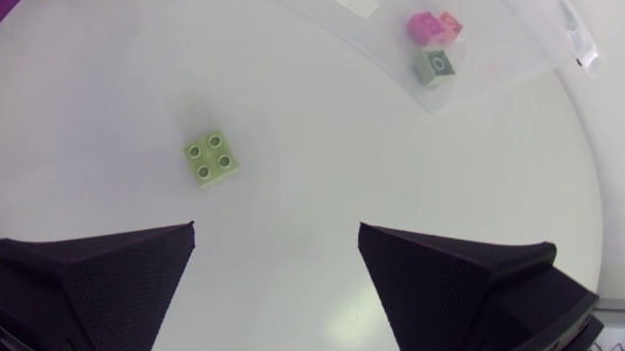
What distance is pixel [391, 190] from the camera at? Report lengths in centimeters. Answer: 22 centimeters.
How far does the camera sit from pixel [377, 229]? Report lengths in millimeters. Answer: 96 millimeters.
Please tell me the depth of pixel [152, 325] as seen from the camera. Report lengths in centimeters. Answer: 6 centimeters.
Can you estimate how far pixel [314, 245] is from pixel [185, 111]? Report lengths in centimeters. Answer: 15 centimeters.
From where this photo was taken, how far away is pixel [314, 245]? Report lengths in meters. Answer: 0.20 meters.
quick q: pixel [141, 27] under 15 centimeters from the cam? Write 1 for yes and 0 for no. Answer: 0
